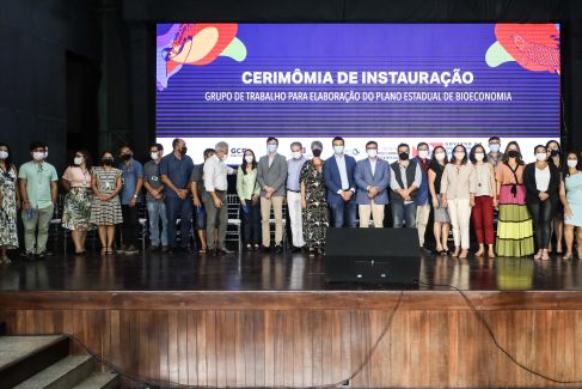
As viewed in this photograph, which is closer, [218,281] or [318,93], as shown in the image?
[218,281]

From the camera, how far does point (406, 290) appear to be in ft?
14.9

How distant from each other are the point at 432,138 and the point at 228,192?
3.18m

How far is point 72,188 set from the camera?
756 cm

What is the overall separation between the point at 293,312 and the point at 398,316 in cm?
76

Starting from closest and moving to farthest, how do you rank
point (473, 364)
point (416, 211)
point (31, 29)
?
point (473, 364), point (416, 211), point (31, 29)

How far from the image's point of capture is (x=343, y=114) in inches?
379

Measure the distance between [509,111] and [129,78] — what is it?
19.3ft

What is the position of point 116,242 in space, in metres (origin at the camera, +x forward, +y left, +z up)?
(8.65, 2.32, -0.64)

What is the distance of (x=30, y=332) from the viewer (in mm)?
4756

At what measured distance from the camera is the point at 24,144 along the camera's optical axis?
8553 mm

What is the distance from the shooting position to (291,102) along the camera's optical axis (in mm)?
9653

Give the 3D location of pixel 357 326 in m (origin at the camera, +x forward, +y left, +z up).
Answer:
(4.56, -0.49, -0.96)

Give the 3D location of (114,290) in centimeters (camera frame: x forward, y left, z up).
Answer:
(479, 130, -71)

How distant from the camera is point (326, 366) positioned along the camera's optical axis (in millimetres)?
4547

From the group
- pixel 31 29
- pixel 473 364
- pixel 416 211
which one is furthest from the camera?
pixel 31 29

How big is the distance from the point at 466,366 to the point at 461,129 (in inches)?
222

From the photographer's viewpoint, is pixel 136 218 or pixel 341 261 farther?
pixel 136 218

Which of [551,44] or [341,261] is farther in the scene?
[551,44]

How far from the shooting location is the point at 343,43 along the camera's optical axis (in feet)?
31.6

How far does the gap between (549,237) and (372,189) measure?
2.03 meters

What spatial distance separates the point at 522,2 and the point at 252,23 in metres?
4.03

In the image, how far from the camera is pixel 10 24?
832cm
